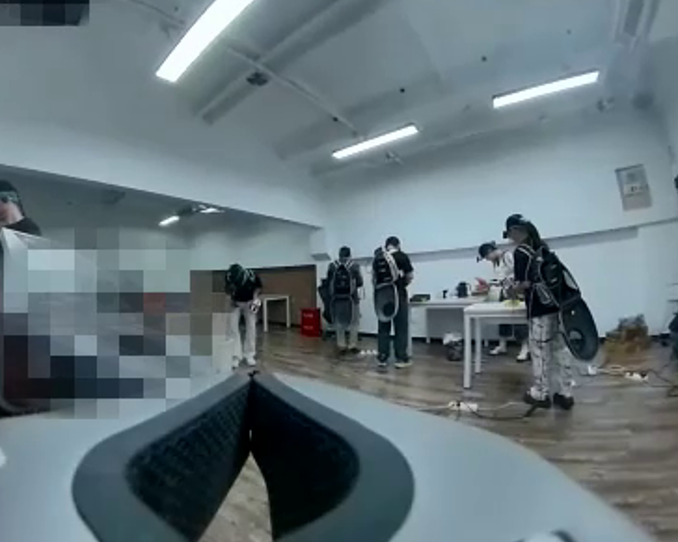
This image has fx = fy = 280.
Query: I'd like the distance from the camera to the point at <272, 351>. Use m. No need to be exact. Return JSON.
Result: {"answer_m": 4.3}
Query: I'd like the distance from the camera to the point at <313, 136>. Use m. No need to be exact. Return JSON.
Result: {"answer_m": 4.2}
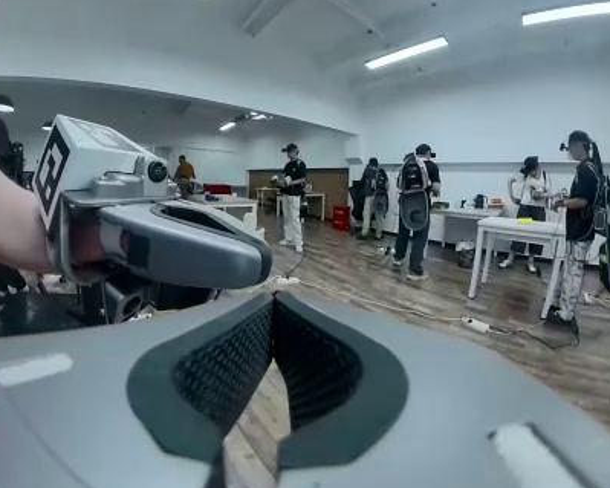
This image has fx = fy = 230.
Query: I'd like the distance from the camera to the point at <422, 228>. Use m. No need to be exact. Return JSON.
Result: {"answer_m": 2.7}
Query: I'd like the distance from the camera to the point at <460, 335>. Use m. No need to be exact. Return JSON.
Result: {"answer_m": 1.6}
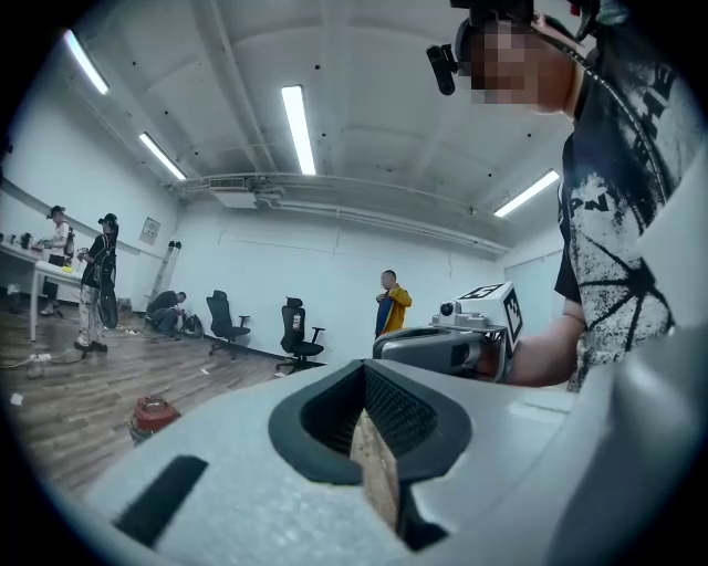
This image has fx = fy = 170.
Query: I'd like the distance from the camera to the point at <326, 242>. Use m. No need to be exact. Return JSON.
Result: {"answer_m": 3.2}
Query: I'd like the distance from the camera to the point at <246, 336>. Use m. No need to be exact. Return JSON.
Result: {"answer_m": 2.7}
